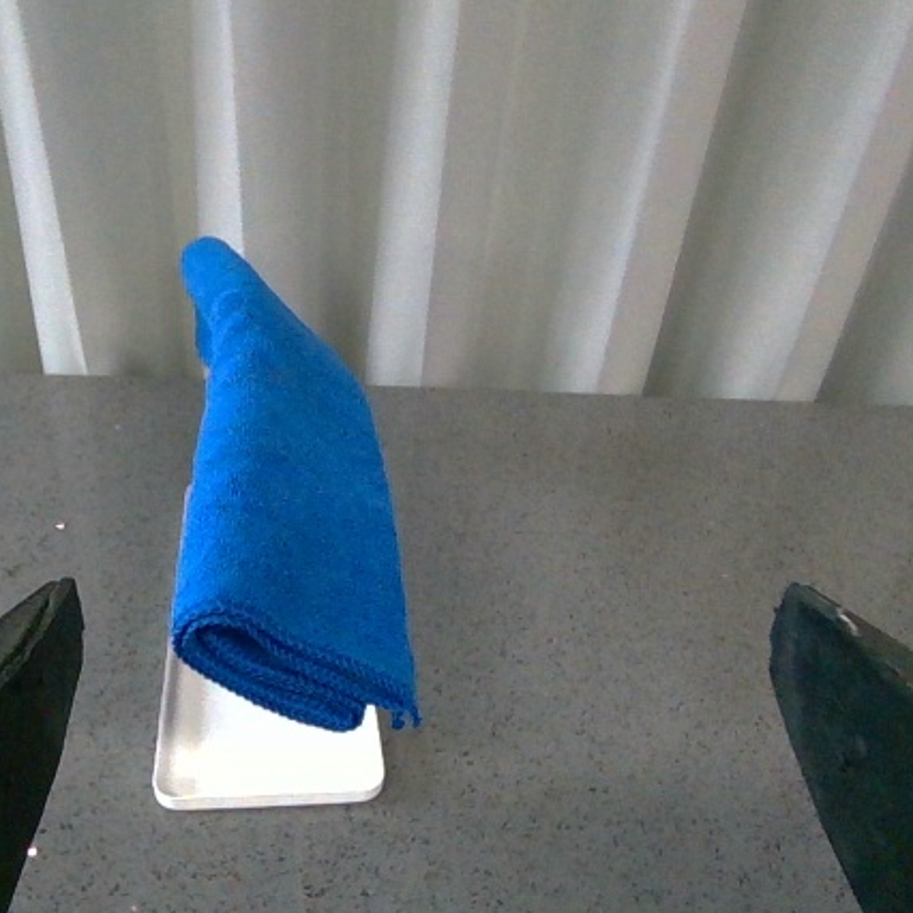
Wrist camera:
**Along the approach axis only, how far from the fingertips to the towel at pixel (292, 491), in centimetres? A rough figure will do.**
19 cm

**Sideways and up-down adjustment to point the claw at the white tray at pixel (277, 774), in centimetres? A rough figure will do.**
4 cm to the left, 26 cm down

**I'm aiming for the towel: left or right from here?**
Left

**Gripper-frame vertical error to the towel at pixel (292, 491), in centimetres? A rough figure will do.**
11 cm down

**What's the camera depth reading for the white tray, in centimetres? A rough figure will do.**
39 cm

